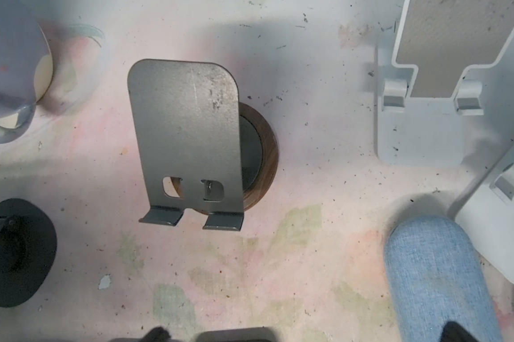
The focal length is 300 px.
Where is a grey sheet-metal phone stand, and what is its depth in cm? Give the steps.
Location: (184, 96)
Edges: (181, 61), (188, 207)
Span in pixels = √((188 - 181)² + (207 - 61)²) = 146 px
Actual span ≈ 9.2 cm
Depth = focal length × actual span / span in pixels = 300 × 9.2 / 146 = 18.9 cm
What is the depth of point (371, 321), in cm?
23.0
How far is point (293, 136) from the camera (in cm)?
25.8
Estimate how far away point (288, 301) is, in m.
0.24
